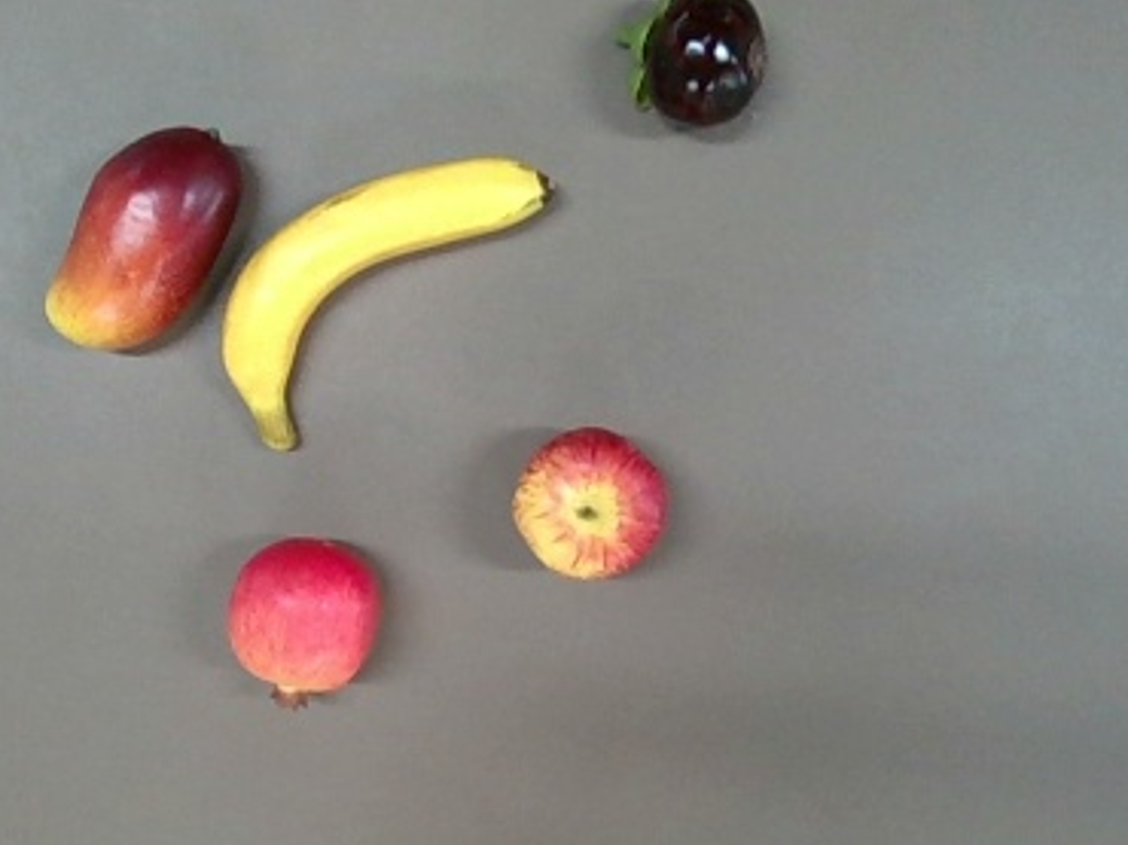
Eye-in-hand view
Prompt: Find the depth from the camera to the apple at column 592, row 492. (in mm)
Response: 565 millimeters

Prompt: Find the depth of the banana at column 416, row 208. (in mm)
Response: 569 millimeters

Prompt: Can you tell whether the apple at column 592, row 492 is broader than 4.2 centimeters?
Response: yes

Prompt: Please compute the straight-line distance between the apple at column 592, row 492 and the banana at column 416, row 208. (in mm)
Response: 161 millimeters

